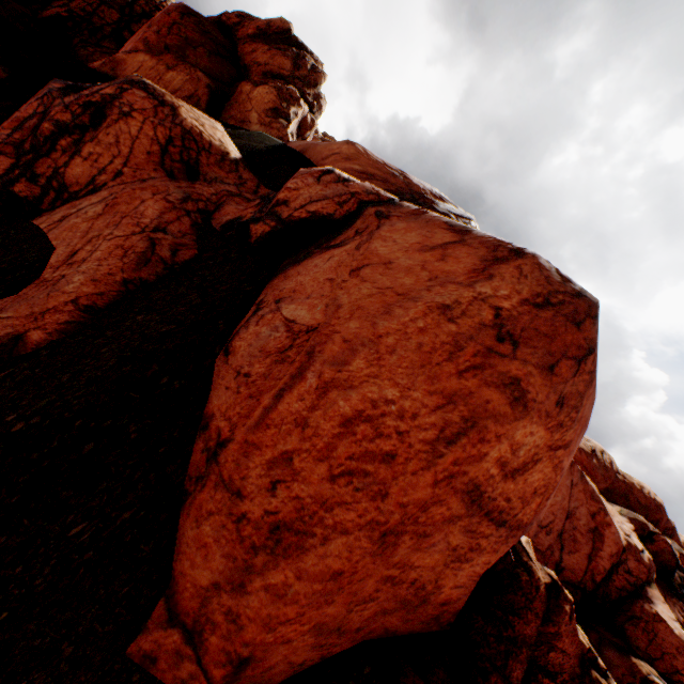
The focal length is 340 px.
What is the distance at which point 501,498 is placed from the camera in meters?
3.31

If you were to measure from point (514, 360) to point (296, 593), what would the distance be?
2652mm

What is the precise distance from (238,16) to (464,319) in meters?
26.1

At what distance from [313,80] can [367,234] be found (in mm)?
20385

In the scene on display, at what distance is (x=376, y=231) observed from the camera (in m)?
4.60

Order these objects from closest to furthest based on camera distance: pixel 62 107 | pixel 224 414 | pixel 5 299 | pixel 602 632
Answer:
pixel 224 414
pixel 5 299
pixel 62 107
pixel 602 632

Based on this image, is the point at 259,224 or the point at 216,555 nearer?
the point at 216,555

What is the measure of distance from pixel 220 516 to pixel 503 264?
3.56 metres

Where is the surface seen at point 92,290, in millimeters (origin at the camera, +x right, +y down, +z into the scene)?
(-3363, -699, 4609)

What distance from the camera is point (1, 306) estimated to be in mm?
4500

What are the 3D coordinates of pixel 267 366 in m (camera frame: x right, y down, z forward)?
(-0.78, 0.25, 3.58)

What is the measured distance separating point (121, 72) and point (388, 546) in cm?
2552

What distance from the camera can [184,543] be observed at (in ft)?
10.5

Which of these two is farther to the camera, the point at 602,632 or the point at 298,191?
the point at 602,632

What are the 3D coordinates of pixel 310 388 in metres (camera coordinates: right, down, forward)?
(-0.29, 0.43, 3.14)

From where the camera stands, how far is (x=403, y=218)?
15.4 ft

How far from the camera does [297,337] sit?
357 cm

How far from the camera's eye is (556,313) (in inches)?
120

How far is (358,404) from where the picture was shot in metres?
2.95

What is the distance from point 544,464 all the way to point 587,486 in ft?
120

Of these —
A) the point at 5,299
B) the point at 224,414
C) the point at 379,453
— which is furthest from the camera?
the point at 5,299

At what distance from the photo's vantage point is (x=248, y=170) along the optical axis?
730 cm

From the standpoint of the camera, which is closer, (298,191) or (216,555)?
(216,555)
